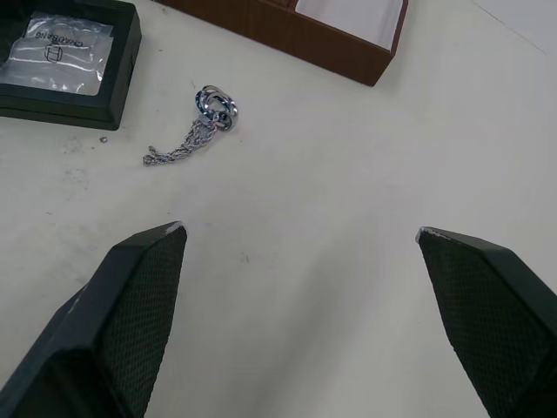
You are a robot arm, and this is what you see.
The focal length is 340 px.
In this image, the spot at <456, 318> is behind the spot at <102, 321> by roughly 25 mm.
The depth of the spot at <171, 155> is 171 mm.
The spot at <540, 286> sits 65 mm from the camera.
Measured from the camera, the spot at <141, 142> is 172 mm away.
Looking through the camera, the spot at <350, 382> is about 149 mm away.
The real-world distance between the spot at <141, 142> and the spot at <350, 382> is approximately 151 mm.
Relative to the camera, the spot at <295, 34> sits at a depth of 198 mm.
A straight line from the spot at <456, 318> to the spot at <171, 155> would be 142 mm long.
